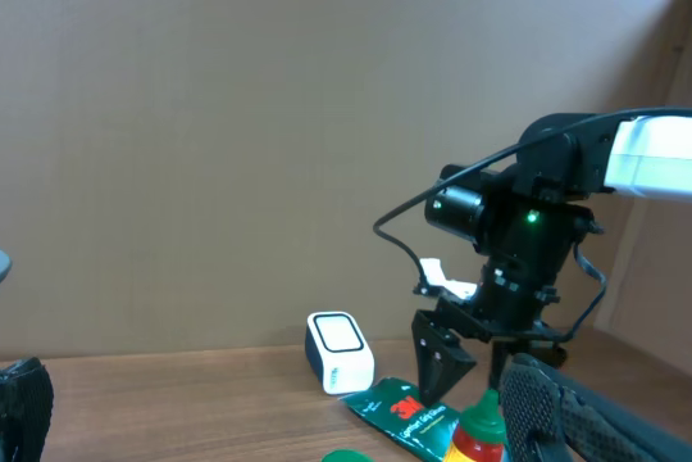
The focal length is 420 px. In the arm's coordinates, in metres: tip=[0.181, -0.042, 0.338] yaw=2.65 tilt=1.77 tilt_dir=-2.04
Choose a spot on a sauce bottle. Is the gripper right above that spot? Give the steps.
Sauce bottle: pixel (478, 440)
Spot straight below the gripper: below the picture
Offset right in the picture ≈ 0.213 m
Offset up in the picture ≈ 0.256 m
Picture right, in the arm's axes = (cos(yaw), sin(yaw)) = (cos(2.65), sin(2.65)) = (-0.882, 0.472)
Picture up, in the arm's axes = (-sin(yaw), cos(yaw)) = (-0.472, -0.882)
Move = offset right × picture right + offset up × picture up = 0.213 × (-0.882, 0.472) + 0.256 × (-0.472, -0.882) = (-0.309, -0.125) m
Goal = tip + move = (0.181, -0.042) + (-0.309, -0.125) = (-0.128, -0.167) m
Length of the move = √((-0.309)² + (-0.125)²) = 0.333 m
Lined up (within 0.02 m)? 0.333 ≥ 0.02, so no
